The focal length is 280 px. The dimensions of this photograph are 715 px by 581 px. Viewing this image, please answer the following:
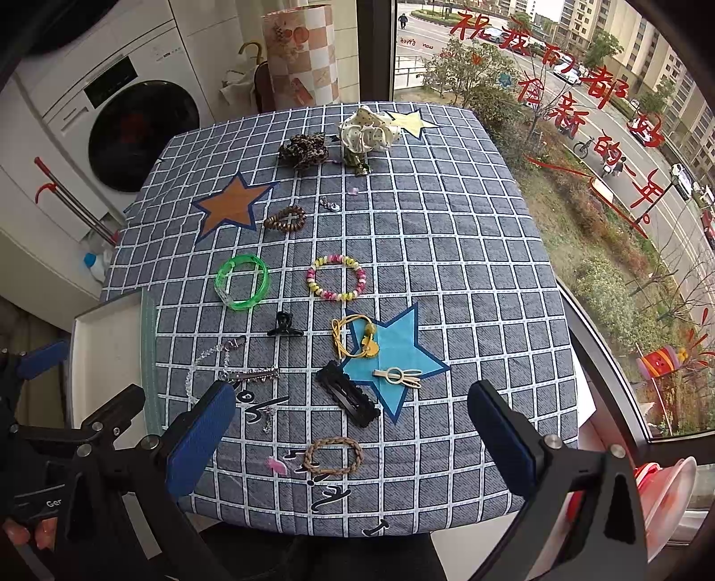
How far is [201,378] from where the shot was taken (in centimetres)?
30.4

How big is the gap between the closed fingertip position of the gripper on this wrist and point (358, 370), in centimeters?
17.7

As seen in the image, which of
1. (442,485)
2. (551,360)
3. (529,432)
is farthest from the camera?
(551,360)

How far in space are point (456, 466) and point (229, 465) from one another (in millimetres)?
262

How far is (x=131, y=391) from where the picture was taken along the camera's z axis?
120 millimetres

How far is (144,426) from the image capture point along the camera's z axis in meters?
0.28

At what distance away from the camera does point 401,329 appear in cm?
31.7

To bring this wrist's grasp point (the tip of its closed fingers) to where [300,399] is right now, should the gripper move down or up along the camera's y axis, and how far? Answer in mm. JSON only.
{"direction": "down", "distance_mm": 69}

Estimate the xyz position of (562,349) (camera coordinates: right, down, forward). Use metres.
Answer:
(0.291, 0.060, 0.290)

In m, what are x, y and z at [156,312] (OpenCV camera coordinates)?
(-0.292, 0.011, 0.340)

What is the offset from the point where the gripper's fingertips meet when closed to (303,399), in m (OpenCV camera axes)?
(-0.053, 0.069, 0.163)

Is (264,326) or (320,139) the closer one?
(264,326)

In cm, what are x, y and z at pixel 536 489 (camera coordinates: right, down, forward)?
(5.1, 5.1, 5.0)

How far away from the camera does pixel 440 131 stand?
46.0cm

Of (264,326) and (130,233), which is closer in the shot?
(264,326)

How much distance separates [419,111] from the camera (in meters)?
0.49

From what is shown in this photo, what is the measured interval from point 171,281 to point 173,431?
1.198 ft

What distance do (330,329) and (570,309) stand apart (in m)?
0.86

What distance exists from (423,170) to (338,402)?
15.03 inches

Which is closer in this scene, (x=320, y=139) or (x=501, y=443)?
(x=501, y=443)

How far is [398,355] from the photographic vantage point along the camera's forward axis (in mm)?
306

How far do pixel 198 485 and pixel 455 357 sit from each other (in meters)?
0.36

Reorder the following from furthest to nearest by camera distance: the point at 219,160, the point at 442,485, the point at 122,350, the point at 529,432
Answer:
the point at 219,160, the point at 122,350, the point at 442,485, the point at 529,432

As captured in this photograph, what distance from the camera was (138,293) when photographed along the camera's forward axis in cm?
32.5

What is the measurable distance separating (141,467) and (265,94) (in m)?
0.98

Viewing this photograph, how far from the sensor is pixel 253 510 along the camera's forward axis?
0.24 metres

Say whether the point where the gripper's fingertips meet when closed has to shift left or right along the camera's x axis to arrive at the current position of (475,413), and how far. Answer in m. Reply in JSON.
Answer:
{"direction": "right", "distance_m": 0.051}
